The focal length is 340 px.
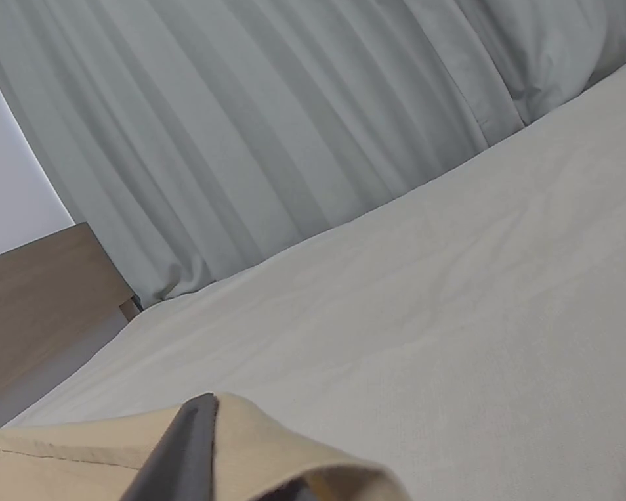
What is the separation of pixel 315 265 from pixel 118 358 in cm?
59.4

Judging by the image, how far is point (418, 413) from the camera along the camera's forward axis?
263 mm

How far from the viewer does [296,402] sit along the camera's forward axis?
354mm

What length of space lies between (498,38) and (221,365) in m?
1.027

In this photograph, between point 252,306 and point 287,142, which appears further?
point 287,142

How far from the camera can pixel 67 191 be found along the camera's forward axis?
1.135m

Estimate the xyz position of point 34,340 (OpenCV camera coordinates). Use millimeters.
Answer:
(-877, 320, 846)

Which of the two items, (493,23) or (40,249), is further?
(40,249)

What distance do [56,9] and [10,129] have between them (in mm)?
590

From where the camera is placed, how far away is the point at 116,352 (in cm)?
87.0

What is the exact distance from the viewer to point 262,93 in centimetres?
93.9

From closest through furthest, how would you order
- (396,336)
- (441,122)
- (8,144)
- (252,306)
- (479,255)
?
(396,336), (479,255), (252,306), (441,122), (8,144)

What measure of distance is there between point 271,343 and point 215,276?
29.33 inches

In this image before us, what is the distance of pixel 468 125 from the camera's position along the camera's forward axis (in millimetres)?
888

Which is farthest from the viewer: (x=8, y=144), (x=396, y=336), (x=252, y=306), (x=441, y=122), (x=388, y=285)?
(x=8, y=144)

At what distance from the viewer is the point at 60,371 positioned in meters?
0.902

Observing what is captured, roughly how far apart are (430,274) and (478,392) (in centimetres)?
23.0

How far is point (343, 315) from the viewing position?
49.2 centimetres

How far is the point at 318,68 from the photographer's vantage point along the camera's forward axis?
886 mm

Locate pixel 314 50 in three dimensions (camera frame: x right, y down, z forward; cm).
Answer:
(2.8, -55.6, 87.6)

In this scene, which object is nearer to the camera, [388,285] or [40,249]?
[388,285]

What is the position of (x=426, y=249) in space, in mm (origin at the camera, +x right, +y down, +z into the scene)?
(181, -1, 548)

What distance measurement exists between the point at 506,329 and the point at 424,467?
144 mm
